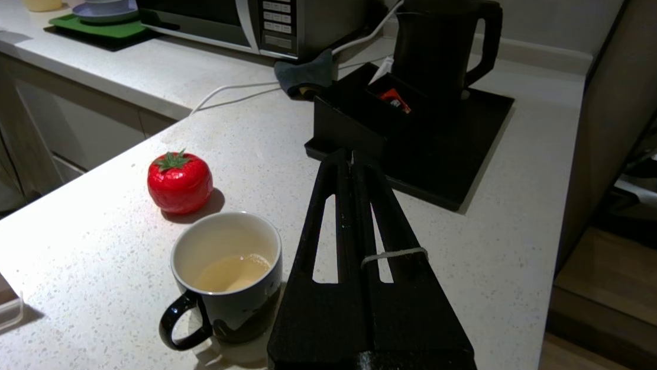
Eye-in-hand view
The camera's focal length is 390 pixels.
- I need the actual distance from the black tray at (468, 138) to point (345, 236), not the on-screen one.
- 0.592 m.
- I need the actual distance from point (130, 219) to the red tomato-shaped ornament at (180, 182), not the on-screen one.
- 0.091 m.
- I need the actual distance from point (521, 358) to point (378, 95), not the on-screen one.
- 0.421 m.
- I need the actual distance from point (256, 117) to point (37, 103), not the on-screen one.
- 0.836 m.
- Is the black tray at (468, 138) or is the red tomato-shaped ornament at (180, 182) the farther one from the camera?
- The black tray.
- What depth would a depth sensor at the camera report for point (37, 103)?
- 1.082 m.
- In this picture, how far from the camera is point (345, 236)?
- 0.095 m.
